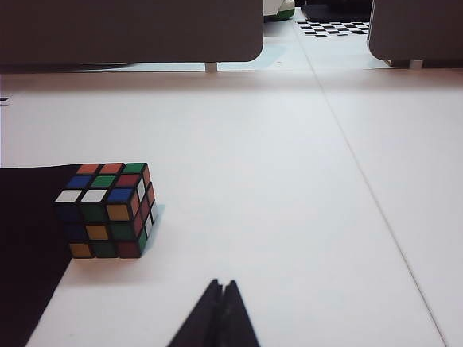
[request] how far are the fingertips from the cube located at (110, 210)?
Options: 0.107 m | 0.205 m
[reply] 0.205 m
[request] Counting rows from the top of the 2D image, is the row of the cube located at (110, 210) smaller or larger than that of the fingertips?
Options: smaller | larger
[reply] smaller
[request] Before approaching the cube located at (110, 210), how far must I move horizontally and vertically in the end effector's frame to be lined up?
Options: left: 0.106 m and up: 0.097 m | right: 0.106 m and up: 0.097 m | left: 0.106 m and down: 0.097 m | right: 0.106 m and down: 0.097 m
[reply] left: 0.106 m and down: 0.097 m
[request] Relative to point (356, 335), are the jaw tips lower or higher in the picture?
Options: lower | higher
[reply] higher
